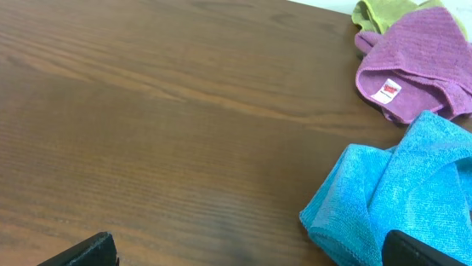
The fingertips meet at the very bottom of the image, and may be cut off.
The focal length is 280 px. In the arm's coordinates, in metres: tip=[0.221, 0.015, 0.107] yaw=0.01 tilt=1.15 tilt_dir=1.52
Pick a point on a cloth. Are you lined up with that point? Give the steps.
Cloth: at (409, 187)
Where the gripper would land, going straight down: below the image
Offset right in the image ≈ 0.140 m
Offset up in the image ≈ 0.087 m
Image right, in the arm's axes = (cos(yaw), sin(yaw)) = (cos(0.01), sin(0.01)) = (1.000, 0.010)
Image up, in the arm's axes = (-sin(yaw), cos(yaw)) = (-0.010, 1.000)
Move = offset right * image right + offset up * image up = 0.140 * (1.000, 0.010) + 0.087 * (-0.010, 1.000) = (0.139, 0.088) m
Goal = tip + move = (0.221, 0.015) + (0.139, 0.088) = (0.360, 0.103) m
Distance to move = sqrt(0.139^2 + 0.088^2) = 0.165 m
Lined up (within 0.02 m)? 0.165 >= 0.02, so no
